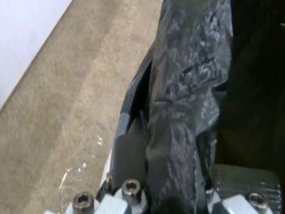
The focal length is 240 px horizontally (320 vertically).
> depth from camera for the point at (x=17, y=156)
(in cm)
about 50.3 centimetres
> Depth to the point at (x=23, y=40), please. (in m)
about 0.561 metres
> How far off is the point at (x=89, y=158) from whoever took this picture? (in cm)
about 54.0 centimetres
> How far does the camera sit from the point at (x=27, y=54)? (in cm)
about 59.7 centimetres
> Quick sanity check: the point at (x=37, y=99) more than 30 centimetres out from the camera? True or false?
true
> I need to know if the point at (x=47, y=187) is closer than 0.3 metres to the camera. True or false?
false
